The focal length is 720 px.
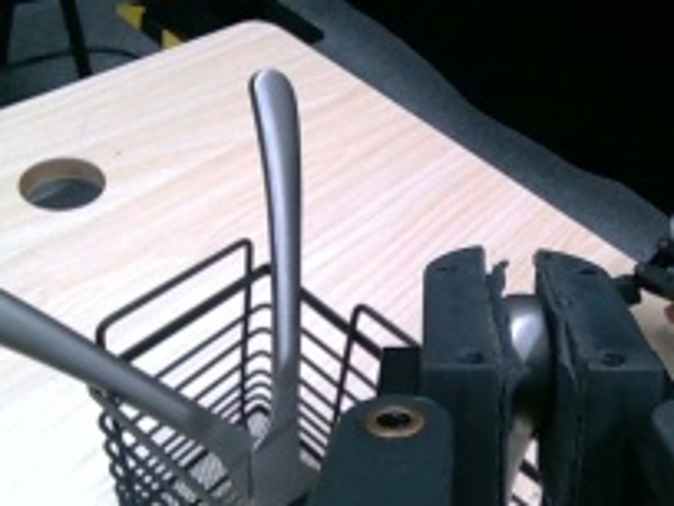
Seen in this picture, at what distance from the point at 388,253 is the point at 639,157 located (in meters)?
0.944

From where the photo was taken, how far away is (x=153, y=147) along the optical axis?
522mm

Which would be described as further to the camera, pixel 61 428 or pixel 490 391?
pixel 61 428

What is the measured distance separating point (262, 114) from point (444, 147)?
12.53 inches

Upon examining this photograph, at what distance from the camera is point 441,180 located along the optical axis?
0.532 metres

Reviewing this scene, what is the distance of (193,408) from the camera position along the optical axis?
0.251m

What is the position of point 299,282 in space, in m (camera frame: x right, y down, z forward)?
(-0.013, 0.011, 0.272)

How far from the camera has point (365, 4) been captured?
1654 millimetres

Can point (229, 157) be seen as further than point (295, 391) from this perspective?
Yes

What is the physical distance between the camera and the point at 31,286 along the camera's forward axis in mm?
429

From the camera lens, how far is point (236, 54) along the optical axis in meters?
0.613

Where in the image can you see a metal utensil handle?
(520, 335)

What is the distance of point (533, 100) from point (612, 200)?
0.253 m

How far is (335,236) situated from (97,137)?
0.586 ft

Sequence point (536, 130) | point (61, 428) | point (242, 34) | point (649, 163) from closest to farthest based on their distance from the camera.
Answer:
point (61, 428) < point (242, 34) < point (649, 163) < point (536, 130)

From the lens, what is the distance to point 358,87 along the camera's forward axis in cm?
60.0

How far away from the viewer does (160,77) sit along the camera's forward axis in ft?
1.898

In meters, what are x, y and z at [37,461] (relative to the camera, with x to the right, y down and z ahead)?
(-0.138, 0.098, 0.359)
